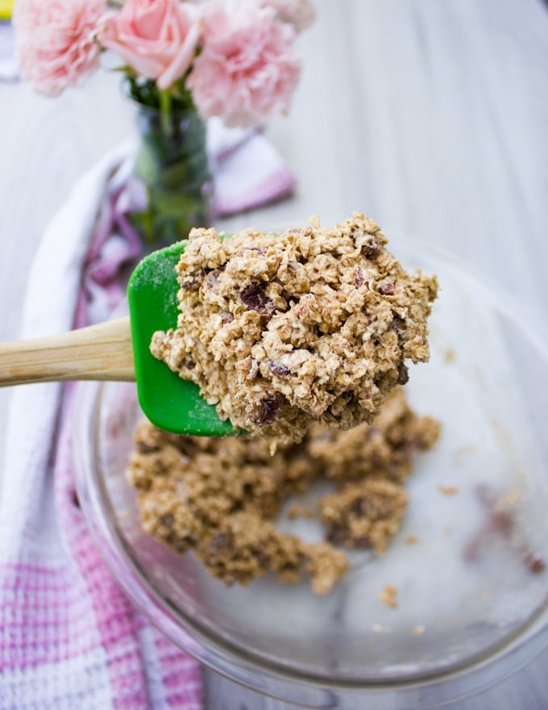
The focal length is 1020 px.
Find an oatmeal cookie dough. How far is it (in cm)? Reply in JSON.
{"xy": [261, 484], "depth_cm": 41.7}
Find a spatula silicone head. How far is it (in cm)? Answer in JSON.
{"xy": [155, 373], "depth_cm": 35.2}
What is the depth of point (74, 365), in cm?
35.0
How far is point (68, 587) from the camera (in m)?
0.41
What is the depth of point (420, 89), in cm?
54.0
